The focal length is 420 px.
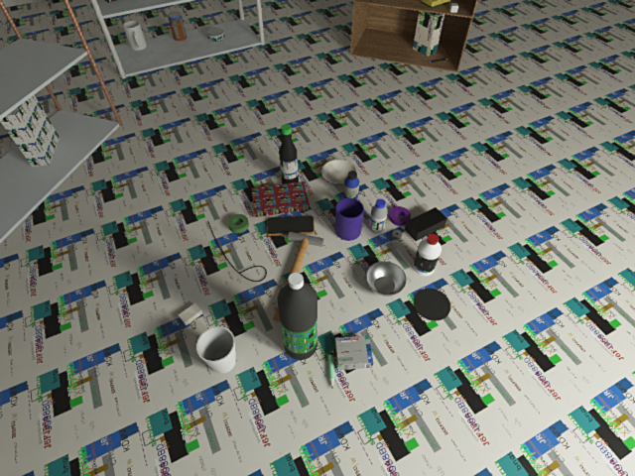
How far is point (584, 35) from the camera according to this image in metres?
2.162

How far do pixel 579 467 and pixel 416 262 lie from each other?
60.0cm

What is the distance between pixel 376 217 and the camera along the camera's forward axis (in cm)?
128.0

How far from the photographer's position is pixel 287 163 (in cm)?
138.1

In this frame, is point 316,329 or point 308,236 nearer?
point 316,329

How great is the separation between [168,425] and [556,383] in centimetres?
94.1

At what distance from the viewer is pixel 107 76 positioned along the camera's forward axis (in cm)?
192.3

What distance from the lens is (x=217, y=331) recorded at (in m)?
1.028

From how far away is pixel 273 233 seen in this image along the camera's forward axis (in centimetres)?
132.7

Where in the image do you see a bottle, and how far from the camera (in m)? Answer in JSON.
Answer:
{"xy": [378, 216], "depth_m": 1.274}

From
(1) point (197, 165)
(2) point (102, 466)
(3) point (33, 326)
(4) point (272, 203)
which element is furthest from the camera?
(1) point (197, 165)

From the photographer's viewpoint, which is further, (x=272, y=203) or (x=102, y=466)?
(x=272, y=203)

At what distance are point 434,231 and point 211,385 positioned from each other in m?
0.799

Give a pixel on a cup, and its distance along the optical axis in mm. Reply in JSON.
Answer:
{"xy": [217, 349], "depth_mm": 1076}

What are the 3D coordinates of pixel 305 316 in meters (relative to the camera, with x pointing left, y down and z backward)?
(0.027, 0.170, -0.902)

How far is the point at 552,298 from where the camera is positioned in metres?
1.185

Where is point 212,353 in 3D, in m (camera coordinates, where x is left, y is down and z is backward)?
(0.267, 0.294, -1.068)

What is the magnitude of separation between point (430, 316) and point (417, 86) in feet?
3.777

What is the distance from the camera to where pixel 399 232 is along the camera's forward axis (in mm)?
1324
